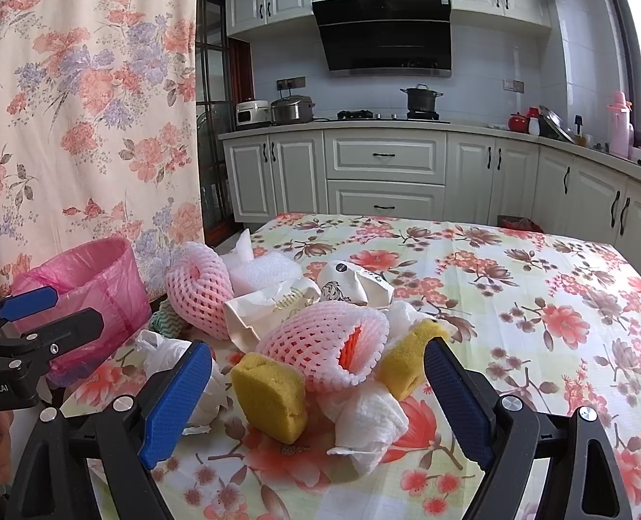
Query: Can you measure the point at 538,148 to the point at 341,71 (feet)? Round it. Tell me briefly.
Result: As the crow flies, the point at 538,148 to the point at 341,71 is 5 ft.
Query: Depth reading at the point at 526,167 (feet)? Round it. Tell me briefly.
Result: The camera is separated from the point at 526,167 by 4 ft.
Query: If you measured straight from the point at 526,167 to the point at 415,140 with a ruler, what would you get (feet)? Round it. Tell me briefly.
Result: Measured in 3D, the distance from the point at 526,167 to the point at 415,140 is 2 ft.
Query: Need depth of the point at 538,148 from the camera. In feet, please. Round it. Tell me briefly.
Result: The depth of the point at 538,148 is 4 ft.
